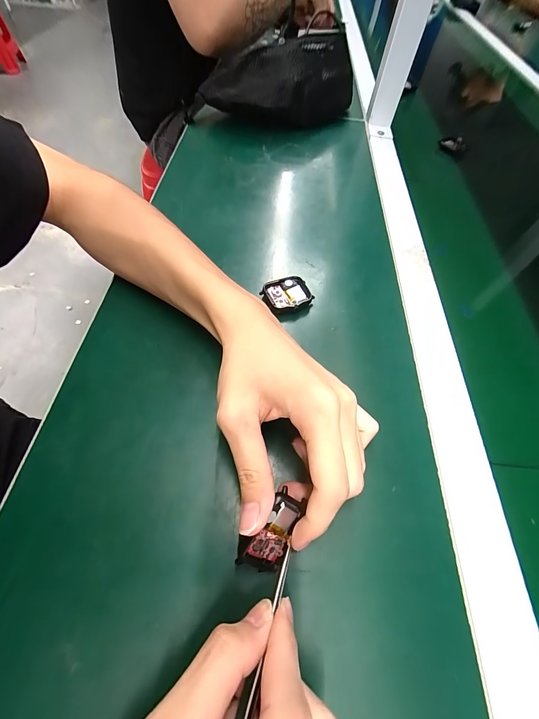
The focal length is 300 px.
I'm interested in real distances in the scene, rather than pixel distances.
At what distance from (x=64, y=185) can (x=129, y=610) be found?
0.345 metres

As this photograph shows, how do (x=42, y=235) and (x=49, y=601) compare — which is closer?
(x=49, y=601)

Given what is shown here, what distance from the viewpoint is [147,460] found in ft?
0.707

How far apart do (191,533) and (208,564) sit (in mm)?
21

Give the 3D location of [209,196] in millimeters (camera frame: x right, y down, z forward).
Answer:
(-78, -213, 398)

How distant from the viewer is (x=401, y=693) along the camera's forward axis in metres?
0.164

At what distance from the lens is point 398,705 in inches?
6.34

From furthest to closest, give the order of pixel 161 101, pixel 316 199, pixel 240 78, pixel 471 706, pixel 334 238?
pixel 161 101 > pixel 240 78 > pixel 316 199 > pixel 334 238 > pixel 471 706

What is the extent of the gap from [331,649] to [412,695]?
0.046m

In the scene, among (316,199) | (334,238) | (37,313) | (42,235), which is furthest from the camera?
(42,235)

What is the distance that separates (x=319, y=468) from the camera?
16.8cm

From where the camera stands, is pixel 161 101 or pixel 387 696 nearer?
pixel 387 696

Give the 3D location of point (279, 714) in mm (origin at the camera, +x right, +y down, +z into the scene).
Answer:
(4, 136, 117)

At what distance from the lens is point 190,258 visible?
255 mm

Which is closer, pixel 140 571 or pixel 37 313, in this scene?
pixel 140 571

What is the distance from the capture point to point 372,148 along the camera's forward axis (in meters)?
0.496

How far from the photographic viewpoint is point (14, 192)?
25.0cm

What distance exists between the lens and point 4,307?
120.4 centimetres

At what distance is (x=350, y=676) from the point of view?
0.546 ft

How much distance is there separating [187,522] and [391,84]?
1.992ft

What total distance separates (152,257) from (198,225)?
137 mm

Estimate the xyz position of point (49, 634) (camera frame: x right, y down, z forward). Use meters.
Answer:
(-0.122, 0.153, 0.169)

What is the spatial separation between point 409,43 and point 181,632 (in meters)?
0.661
